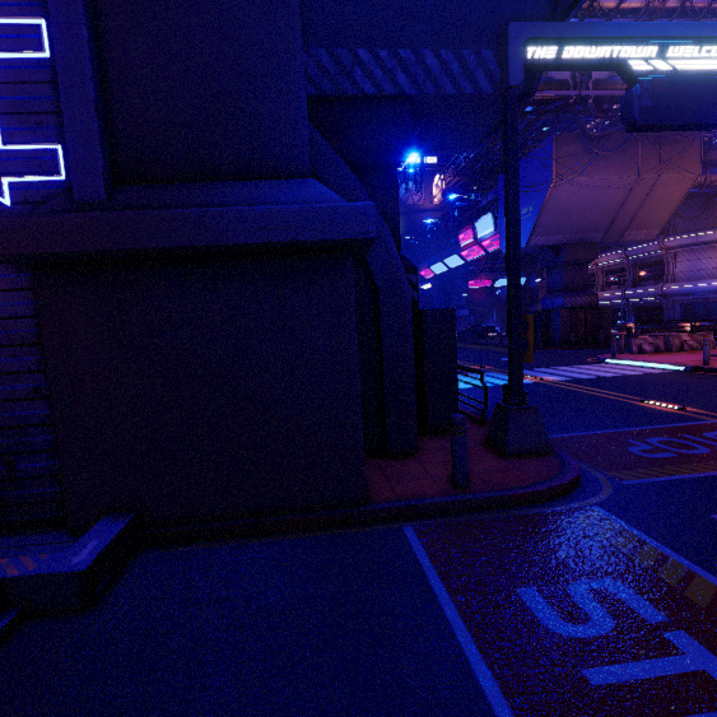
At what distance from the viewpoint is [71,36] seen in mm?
4817

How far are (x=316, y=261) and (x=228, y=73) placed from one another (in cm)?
272

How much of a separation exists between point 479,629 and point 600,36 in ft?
29.9

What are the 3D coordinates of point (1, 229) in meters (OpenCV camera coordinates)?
(-4.02, -1.44, 4.47)

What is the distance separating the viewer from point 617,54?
732cm

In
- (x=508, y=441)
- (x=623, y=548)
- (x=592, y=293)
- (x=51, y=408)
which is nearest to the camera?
(x=623, y=548)

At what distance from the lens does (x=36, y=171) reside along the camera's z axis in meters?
5.05

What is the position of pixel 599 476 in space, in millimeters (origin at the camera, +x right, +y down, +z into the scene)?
(3826, 1902, 6611)

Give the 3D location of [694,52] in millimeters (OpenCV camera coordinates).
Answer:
(5826, -5300, 7504)

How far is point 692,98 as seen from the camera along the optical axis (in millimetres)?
7494

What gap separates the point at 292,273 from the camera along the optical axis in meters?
5.20

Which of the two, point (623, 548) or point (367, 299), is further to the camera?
point (367, 299)

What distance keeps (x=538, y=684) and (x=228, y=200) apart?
18.6 ft

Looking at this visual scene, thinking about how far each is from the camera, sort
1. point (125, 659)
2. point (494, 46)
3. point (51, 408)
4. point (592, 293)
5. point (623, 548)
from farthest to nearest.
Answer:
point (592, 293)
point (494, 46)
point (51, 408)
point (623, 548)
point (125, 659)

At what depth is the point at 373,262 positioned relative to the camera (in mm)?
7201

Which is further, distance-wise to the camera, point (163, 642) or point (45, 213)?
point (45, 213)

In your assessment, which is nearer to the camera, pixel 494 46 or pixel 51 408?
pixel 51 408

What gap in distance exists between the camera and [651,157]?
27330 millimetres

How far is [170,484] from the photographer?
518 cm

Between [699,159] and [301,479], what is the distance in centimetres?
3511

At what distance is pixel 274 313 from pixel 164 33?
12.5ft

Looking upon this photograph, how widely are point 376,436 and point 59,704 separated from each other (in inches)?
219

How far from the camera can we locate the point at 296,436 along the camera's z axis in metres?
5.35
